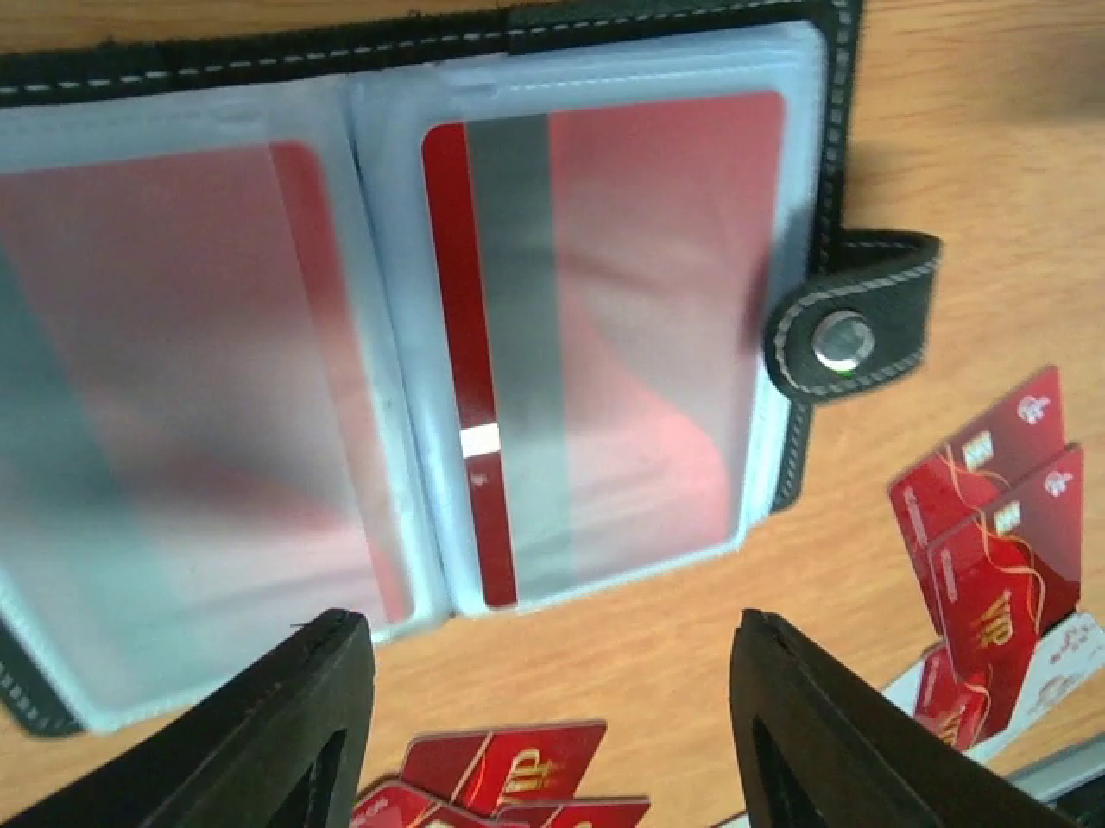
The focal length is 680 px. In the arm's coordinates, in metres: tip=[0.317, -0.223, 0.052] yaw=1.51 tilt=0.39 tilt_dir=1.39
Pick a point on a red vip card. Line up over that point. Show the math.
Red vip card: at (486, 771)
Spot straight below the gripper: (493, 531)
Error right in the image ≈ -0.002 m
Error up in the image ≈ -0.087 m
Image right, in the arm's axes = (cos(yaw), sin(yaw)) = (cos(1.51), sin(1.51)) = (0.061, 0.998)
Image up, in the arm's axes = (-sin(yaw), cos(yaw)) = (-0.998, 0.061)
Move = error right · image right + error up · image up = -0.002 · (0.061, 0.998) + (-0.087) · (-0.998, 0.061) = (0.087, -0.007) m
New position = tip + move = (0.317, -0.223) + (0.087, -0.007) = (0.404, -0.230) m
Distance to move = √(0.087² + (-0.007)²) = 0.087 m
Lined up to begin with (within 0.02 m)? 0.087 ≥ 0.02, so no
